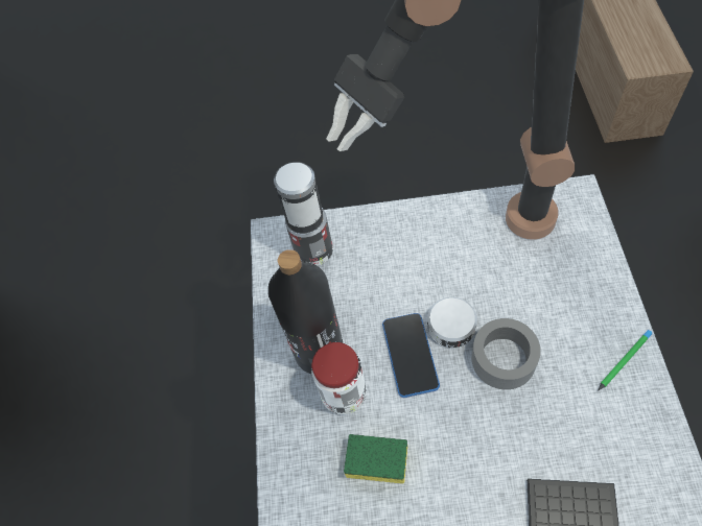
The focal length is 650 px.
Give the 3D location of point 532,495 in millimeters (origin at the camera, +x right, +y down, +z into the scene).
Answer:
(274, 352, 970)

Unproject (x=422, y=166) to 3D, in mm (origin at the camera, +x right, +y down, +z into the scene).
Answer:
(251, -338, 2261)

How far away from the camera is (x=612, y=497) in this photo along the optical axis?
957 mm

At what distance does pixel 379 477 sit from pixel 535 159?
0.563m

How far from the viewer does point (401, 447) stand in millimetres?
1006

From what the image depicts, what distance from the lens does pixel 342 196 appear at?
2.224 meters

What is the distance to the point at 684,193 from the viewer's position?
6.907 ft

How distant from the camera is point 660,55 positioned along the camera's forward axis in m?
2.023

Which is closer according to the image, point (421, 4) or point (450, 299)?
point (421, 4)

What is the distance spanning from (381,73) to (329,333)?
15.60 inches

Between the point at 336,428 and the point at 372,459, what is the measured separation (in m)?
0.092

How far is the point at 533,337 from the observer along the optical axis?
41.87 inches

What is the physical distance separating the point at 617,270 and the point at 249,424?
111.8 cm

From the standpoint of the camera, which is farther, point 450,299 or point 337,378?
point 450,299

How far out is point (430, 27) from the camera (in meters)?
2.623

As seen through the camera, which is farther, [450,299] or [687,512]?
[450,299]

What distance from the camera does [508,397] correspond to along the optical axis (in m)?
1.065

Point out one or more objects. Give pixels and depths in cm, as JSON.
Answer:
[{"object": "phone", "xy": [411, 355], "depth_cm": 111.0}, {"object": "can", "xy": [451, 321], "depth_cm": 110.6}, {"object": "pen", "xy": [625, 359], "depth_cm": 106.8}, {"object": "bottle", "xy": [303, 307], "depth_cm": 91.3}]
